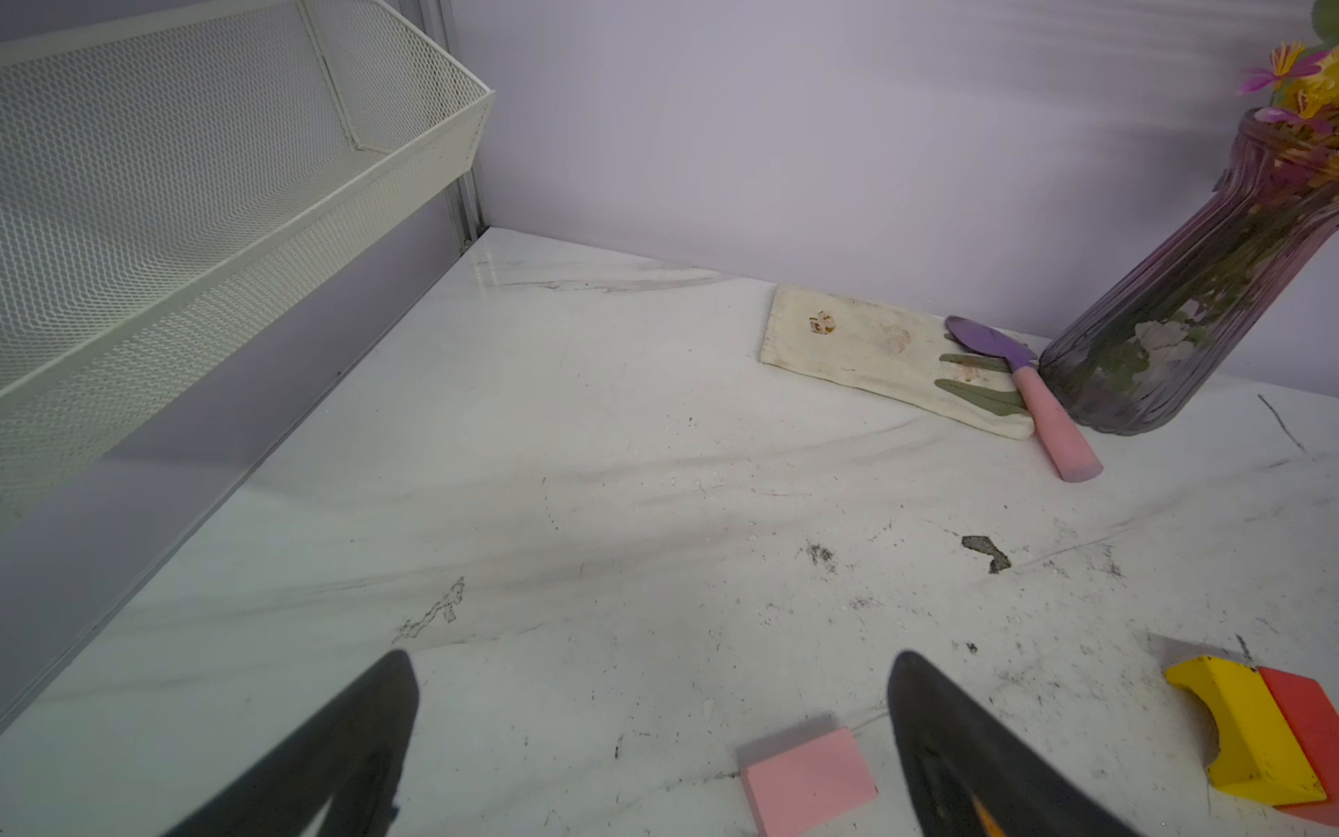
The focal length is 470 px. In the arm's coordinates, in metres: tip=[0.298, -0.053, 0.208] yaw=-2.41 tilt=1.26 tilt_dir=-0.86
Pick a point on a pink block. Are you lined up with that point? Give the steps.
Pink block: at (807, 779)
Spot straight below the gripper: (627, 826)
Offset right in the image ≈ 0.088 m
Offset up in the image ≈ 0.015 m
Image right, in the arm's axes = (cos(yaw), sin(yaw)) = (cos(-2.41), sin(-2.41)) = (-0.744, -0.668)
Image up, in the arm's axes = (-sin(yaw), cos(yaw)) = (0.668, -0.744)
Move = offset right × image right + offset up × image up = 0.088 × (-0.744, -0.668) + 0.015 × (0.668, -0.744) = (-0.055, -0.070) m
Target = tip + move = (0.298, -0.053) + (-0.055, -0.070) = (0.243, -0.123) m
Distance to move = √((-0.055)² + (-0.070)²) = 0.089 m
Lined up (within 0.02 m)? 0.089 ≥ 0.02, so no
